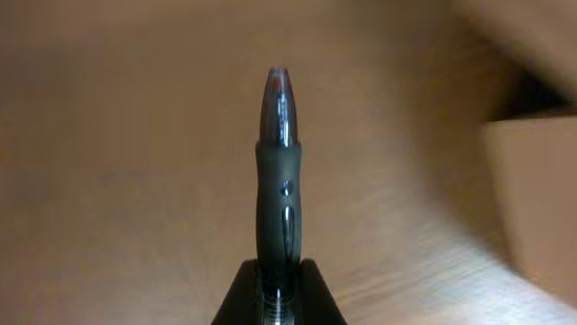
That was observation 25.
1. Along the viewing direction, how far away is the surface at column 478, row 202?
271 millimetres
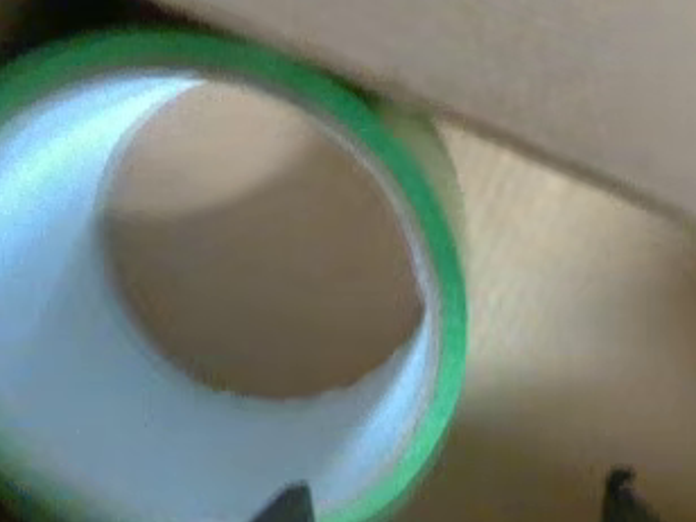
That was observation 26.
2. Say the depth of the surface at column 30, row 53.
145 millimetres
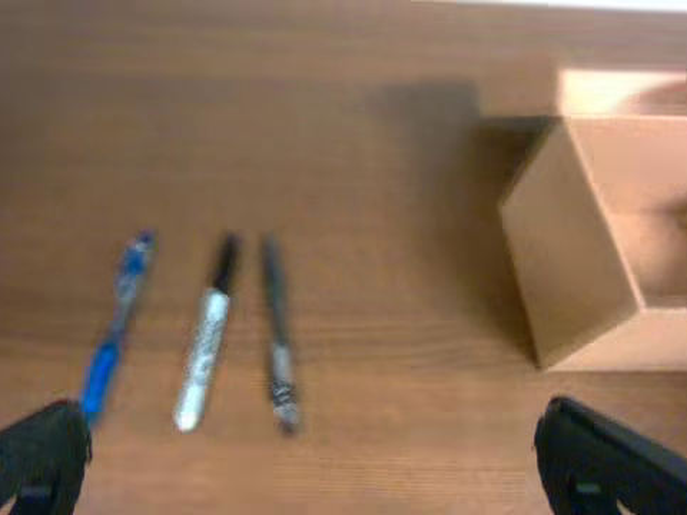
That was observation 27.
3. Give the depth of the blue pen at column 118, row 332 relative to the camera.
292 millimetres
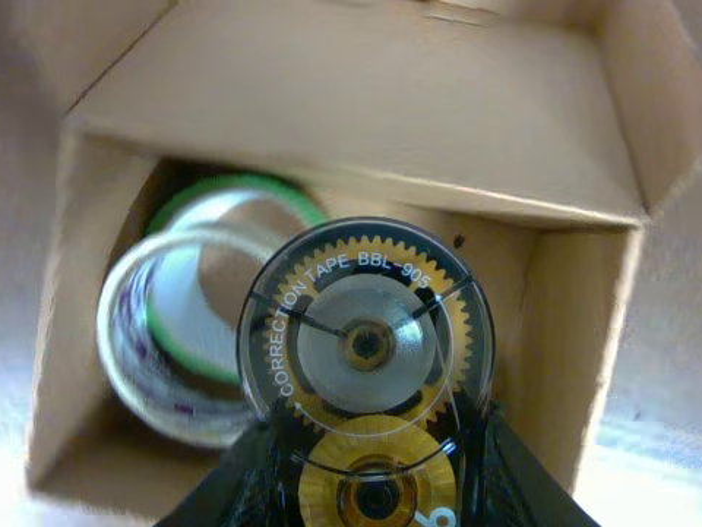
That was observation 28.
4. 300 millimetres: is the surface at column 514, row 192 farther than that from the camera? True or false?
false
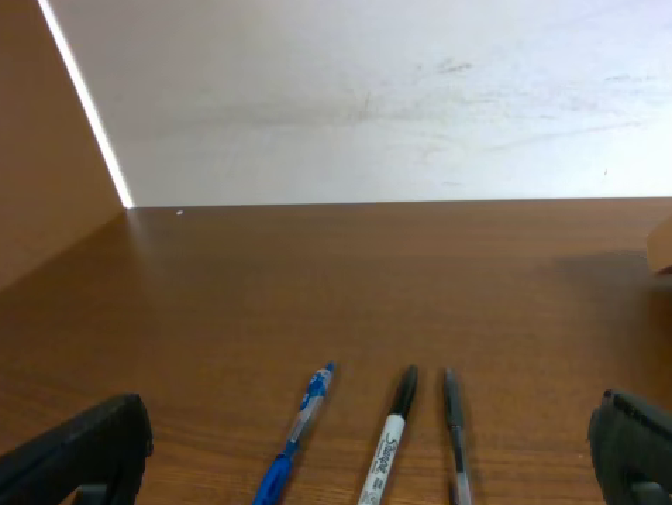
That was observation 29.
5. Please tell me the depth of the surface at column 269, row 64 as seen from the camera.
586 millimetres
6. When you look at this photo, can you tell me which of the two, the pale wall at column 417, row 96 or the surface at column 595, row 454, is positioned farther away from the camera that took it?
the pale wall at column 417, row 96
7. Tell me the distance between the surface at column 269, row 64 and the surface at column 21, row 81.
305 millimetres
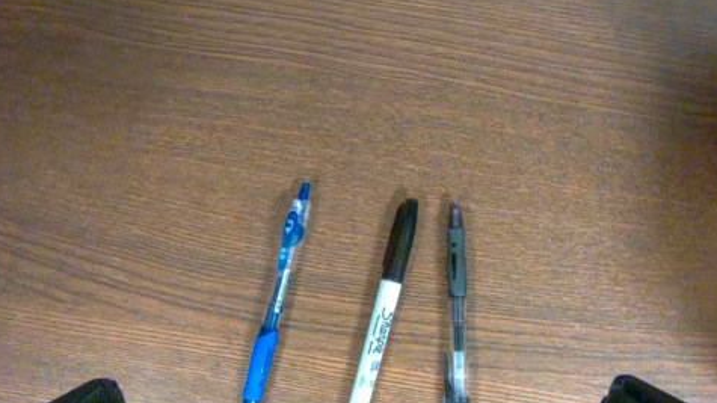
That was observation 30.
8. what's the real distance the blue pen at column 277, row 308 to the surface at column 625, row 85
259 millimetres
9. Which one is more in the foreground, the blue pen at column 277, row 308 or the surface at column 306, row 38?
the blue pen at column 277, row 308
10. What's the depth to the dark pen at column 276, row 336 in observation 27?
301 millimetres
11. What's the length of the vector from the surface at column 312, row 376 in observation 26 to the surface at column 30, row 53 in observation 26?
89 millimetres
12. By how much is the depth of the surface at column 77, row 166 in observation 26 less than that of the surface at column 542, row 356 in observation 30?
115 millimetres
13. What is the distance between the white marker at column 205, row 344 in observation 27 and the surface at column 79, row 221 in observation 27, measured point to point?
144 millimetres
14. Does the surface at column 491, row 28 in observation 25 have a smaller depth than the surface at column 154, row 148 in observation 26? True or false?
false
